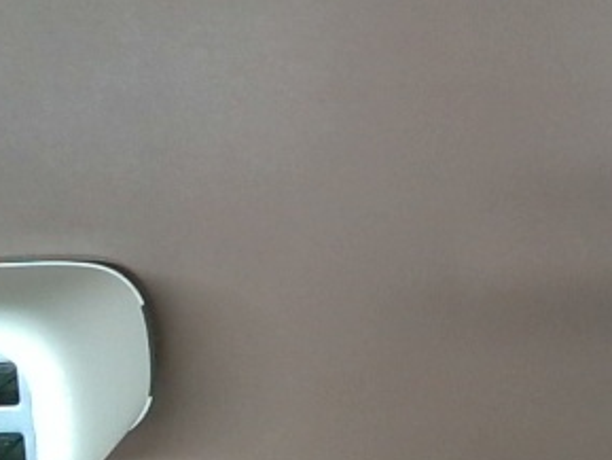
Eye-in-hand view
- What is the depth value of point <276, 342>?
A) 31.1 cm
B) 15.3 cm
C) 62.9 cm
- C
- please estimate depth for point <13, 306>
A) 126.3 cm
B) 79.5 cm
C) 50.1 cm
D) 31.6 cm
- C
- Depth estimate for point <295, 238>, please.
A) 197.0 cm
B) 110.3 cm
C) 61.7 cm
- C
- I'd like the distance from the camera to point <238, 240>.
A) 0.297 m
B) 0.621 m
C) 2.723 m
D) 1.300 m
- B
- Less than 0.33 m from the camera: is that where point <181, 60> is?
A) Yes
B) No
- B
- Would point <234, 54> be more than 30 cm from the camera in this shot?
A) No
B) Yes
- B
